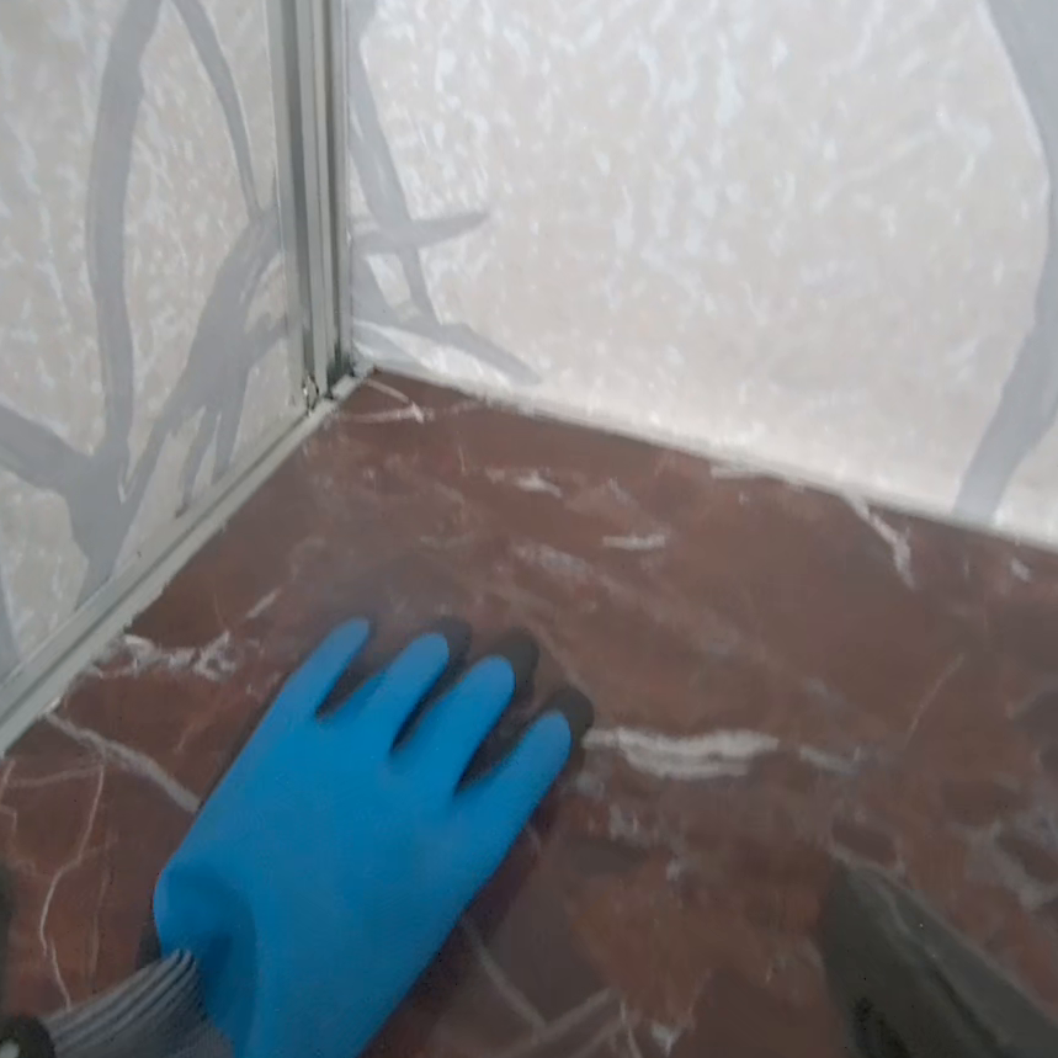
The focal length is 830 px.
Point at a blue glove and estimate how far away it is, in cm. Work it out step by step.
Location: (343, 849)
Edges: (207, 802), (430, 959)
Span in pixels = √((430 - 207)² + (959 - 802)²) = 273 px
Actual span ≈ 7.8 cm
Distance = focal length × actual span / span in pixels = 830 × 7.8 / 273 = 23.7 cm
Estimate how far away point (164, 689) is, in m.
0.325
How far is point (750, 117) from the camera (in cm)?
40.3
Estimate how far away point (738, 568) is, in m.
0.384
